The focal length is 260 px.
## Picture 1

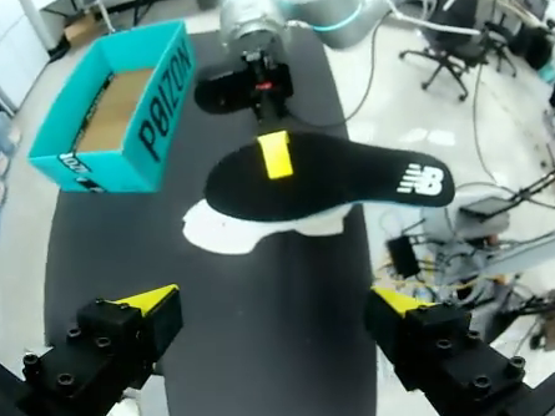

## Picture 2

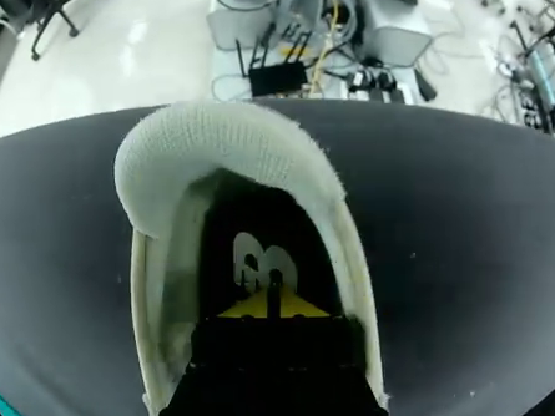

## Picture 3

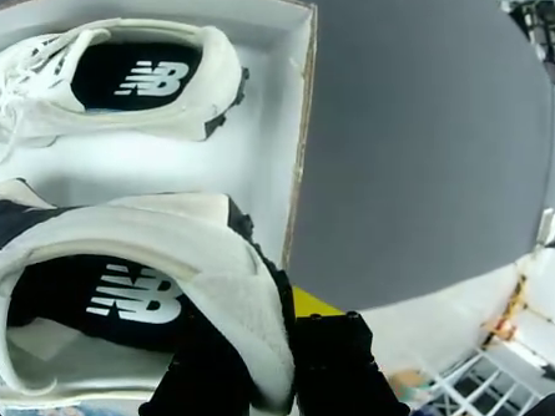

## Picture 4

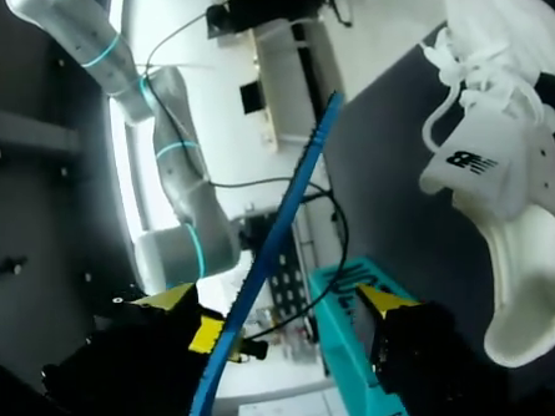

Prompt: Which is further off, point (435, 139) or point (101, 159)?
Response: point (101, 159)

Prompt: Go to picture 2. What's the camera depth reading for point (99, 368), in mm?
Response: 145

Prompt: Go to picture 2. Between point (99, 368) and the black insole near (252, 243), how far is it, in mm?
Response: 171

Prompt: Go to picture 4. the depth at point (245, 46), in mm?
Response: 2813

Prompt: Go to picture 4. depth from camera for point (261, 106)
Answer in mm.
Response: 2714

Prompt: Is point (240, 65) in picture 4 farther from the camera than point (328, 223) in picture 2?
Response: yes

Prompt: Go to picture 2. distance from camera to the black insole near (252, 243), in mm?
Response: 132

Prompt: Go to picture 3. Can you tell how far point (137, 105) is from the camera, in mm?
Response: 174

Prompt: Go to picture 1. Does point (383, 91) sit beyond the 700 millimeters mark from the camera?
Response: yes

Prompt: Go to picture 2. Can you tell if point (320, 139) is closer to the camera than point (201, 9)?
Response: yes

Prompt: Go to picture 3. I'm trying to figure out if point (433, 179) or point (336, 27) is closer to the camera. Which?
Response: point (336, 27)

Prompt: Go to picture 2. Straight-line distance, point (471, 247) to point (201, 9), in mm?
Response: 1404

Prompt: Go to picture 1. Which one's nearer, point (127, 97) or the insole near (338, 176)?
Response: insole near (338, 176)

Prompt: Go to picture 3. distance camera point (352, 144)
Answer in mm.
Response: 289

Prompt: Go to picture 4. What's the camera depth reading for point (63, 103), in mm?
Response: 2347

